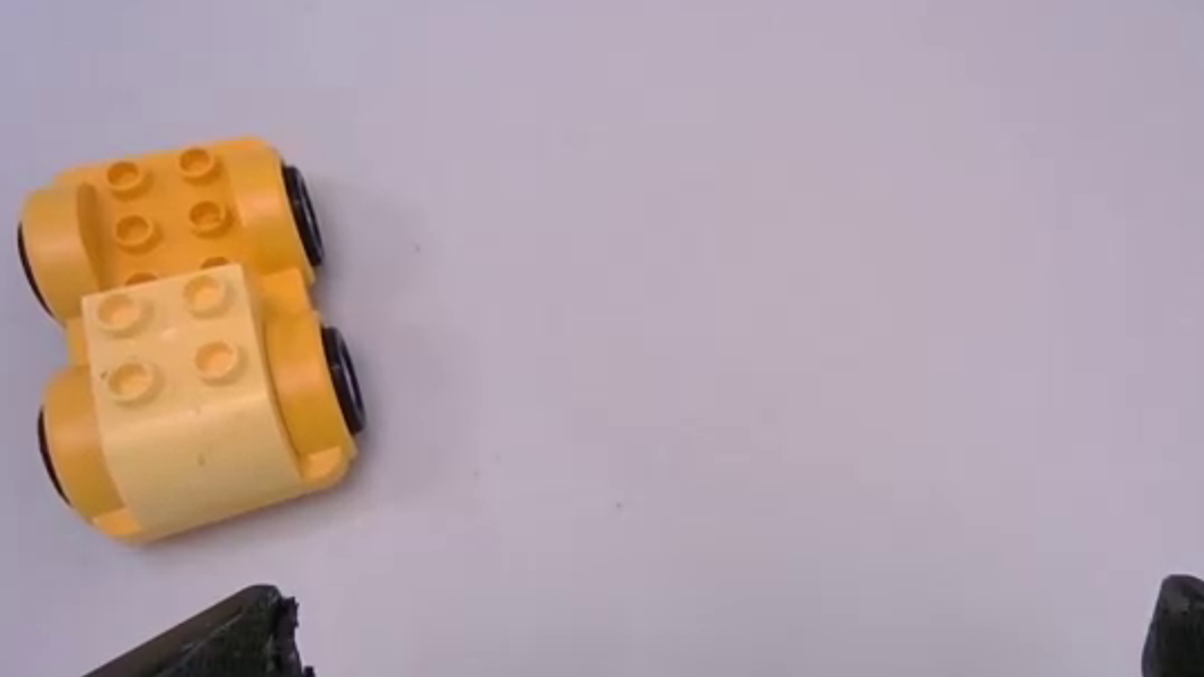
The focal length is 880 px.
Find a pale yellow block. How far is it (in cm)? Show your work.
Location: (199, 405)
Edge pixels: (155, 283), (212, 520)
Size in pixels = sqrt((212 - 155)^2 + (520 - 283)^2) = 244 px
True size: about 5.2 cm
Depth = focal length * true size / size in pixels = 880 * 5.2 / 244 = 18.8 cm
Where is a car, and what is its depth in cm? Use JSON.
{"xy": [188, 334], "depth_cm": 18.2}
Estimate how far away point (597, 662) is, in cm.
20.7
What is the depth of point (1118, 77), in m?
0.329
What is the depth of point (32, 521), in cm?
19.6
